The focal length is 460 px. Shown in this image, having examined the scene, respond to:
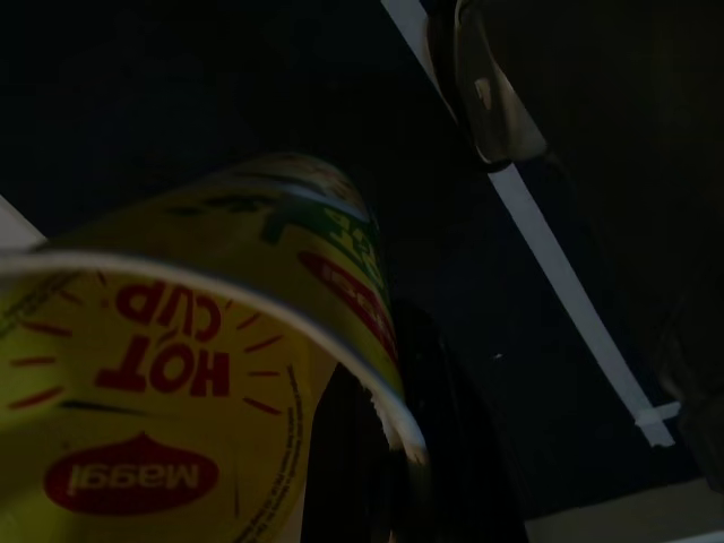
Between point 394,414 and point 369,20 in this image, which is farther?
point 369,20

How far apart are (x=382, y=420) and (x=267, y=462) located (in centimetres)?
6.4

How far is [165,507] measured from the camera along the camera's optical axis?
9.9 centimetres

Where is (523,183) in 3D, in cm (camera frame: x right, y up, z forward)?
(19.9, 11.1, 58.2)

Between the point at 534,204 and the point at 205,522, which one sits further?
the point at 534,204

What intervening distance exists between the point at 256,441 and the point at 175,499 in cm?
2.4

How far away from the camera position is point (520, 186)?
0.581 metres

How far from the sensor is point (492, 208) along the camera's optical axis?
0.600 meters

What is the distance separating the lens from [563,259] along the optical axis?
62.6cm

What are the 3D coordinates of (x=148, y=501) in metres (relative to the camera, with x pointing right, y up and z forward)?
(-0.047, -0.050, 0.098)

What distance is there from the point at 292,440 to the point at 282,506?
0.016 m

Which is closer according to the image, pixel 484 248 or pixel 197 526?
pixel 197 526

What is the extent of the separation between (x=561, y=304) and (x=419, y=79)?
14.66 inches

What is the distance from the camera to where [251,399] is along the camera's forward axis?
126mm

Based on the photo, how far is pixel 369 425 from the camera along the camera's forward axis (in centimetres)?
6.6

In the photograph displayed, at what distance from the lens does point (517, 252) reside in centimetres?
62.7

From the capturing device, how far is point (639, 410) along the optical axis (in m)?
0.757
